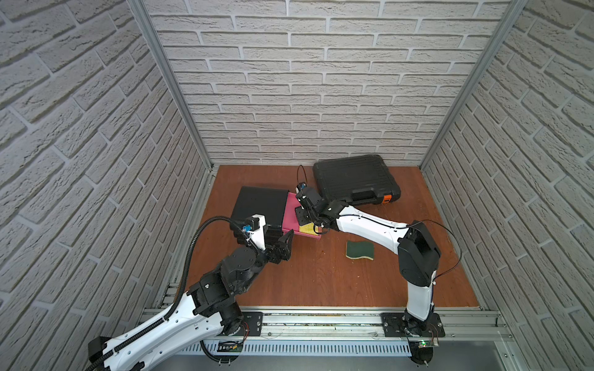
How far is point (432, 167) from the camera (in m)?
1.204
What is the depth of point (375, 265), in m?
0.893
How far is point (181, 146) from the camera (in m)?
1.002
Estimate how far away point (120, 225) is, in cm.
66.8
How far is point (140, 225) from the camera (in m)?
0.750
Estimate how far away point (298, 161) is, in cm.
125.6
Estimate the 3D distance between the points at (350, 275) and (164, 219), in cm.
76.0
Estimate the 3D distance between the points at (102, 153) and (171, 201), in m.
0.360
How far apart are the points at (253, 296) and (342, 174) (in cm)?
65.6
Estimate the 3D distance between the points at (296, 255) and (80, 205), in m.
0.672
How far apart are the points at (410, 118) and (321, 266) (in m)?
0.792
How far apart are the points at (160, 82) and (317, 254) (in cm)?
90.5
